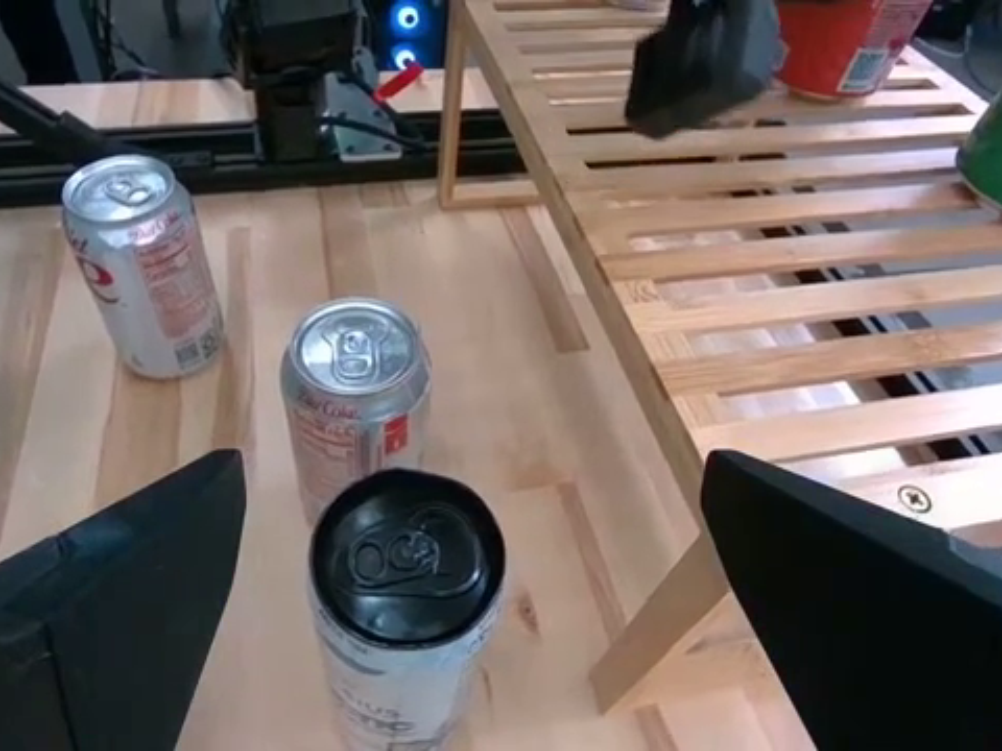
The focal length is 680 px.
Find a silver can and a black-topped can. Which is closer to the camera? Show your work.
Silver can: pixel (132, 228), depth ≈ 33.4 cm
Black-topped can: pixel (406, 539), depth ≈ 19.1 cm
Compare the depths: 19.1 < 33.4
Answer: black-topped can
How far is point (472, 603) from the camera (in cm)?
18.1
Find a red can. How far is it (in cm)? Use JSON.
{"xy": [846, 38], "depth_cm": 31.9}
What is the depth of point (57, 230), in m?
0.504
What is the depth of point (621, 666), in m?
0.282
